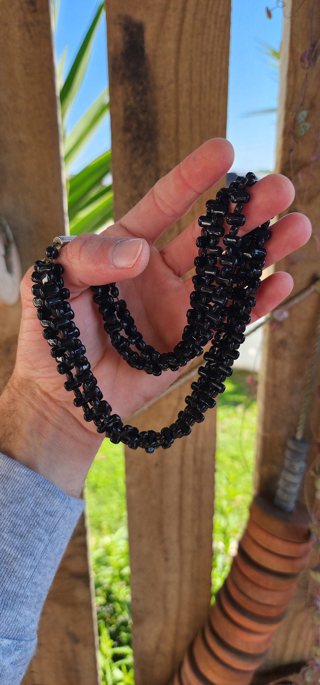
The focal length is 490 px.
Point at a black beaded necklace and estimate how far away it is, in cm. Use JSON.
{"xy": [193, 334], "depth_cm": 28.5}
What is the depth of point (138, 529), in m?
0.406
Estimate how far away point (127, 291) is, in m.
0.333
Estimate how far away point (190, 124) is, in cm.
32.8
